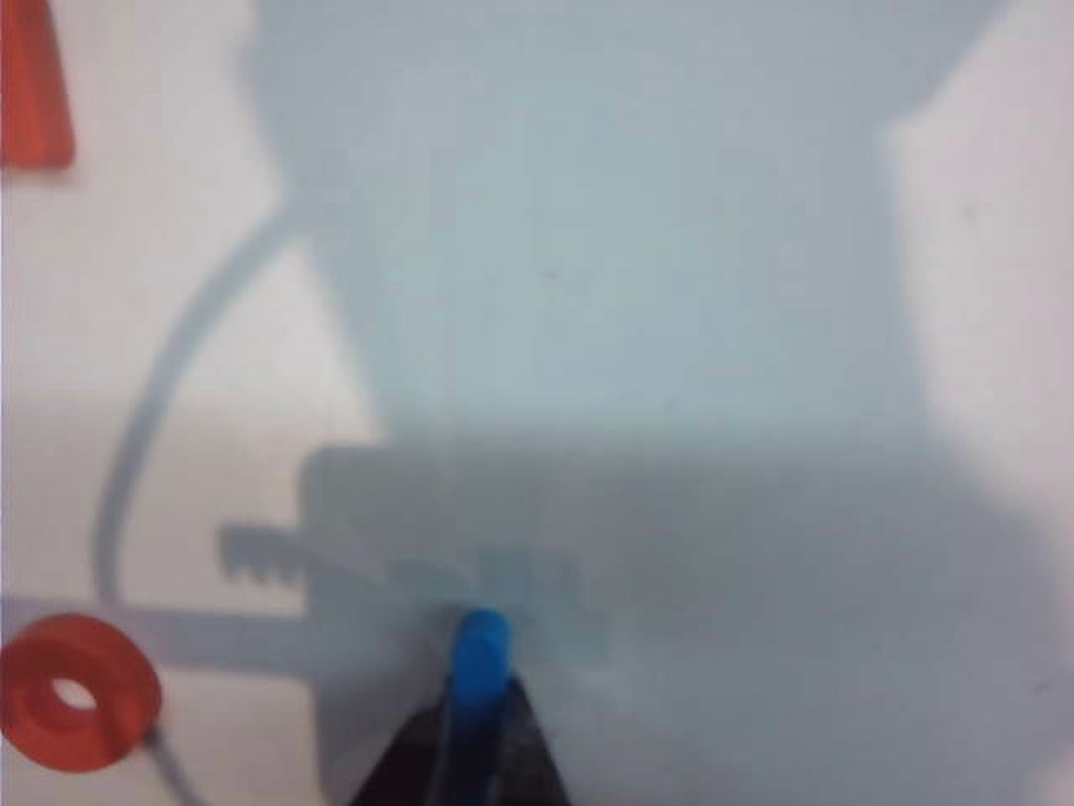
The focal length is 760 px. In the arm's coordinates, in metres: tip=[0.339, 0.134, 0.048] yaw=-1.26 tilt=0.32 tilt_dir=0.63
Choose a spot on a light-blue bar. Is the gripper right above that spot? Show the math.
Light-blue bar: pixel (477, 659)
Going straight down, the gripper lands at: (494, 639)
Gap right in the image ≈ 0.000 m
Gap up in the image ≈ 0.005 m (as if seen from straight overhead; perspective puts the point's pixel below the landing spot)
Image right, in the arm's axes = (cos(yaw), sin(yaw)) = (cos(-1.26), sin(-1.26)) = (0.306, -0.952)
Image up, in the arm's axes = (-sin(yaw), cos(yaw)) = (0.952, 0.306)
Move = gap right · image right + gap up · image up = 0.000 · (0.306, -0.952) + 0.005 · (0.952, 0.306) = (0.005, 0.002) m
Goal = tip + move = (0.339, 0.134) + (0.005, 0.002) = (0.344, 0.136) m
Distance to move = √(0.005² + 0.002²) = 0.005 m
Lined up (within 0.02 m)? 0.005 < 0.02, so yes
